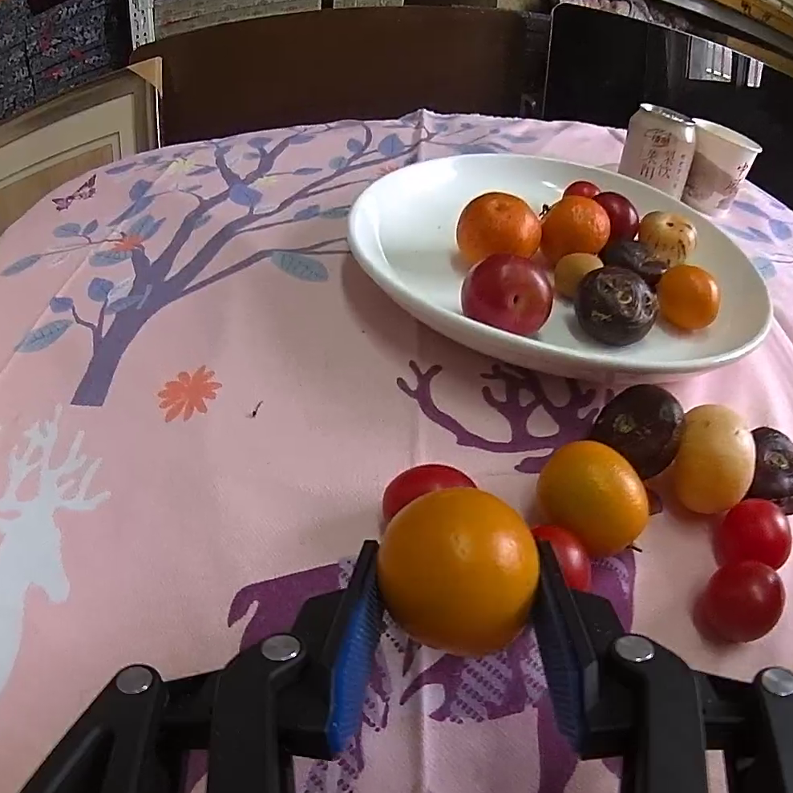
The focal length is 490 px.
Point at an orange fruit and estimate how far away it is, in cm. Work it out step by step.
Location: (455, 556)
Edges: (381, 544), (534, 593)
Span in the image = sqrt((534 - 381)^2 + (593 - 544)^2) = 161 px
True span ≈ 3.4 cm
Depth = focal length * true span / span in the image = 490 * 3.4 / 161 = 10.3 cm
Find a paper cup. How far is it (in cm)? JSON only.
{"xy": [723, 154], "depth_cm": 34.5}
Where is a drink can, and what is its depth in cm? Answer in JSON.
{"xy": [661, 135], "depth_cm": 33.9}
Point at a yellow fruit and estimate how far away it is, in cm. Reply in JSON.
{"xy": [714, 465], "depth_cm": 16.3}
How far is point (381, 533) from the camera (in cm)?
17.0
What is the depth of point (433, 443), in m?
0.196
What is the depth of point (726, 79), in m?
1.729
